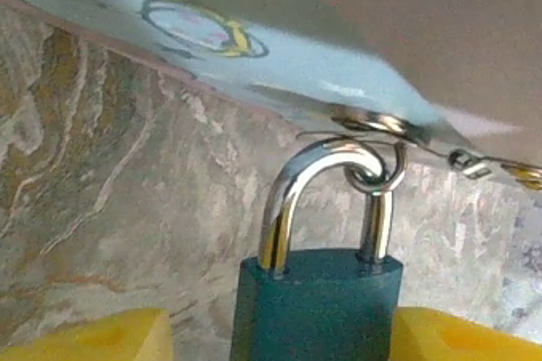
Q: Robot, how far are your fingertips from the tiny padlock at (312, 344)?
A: 1.2 centimeters
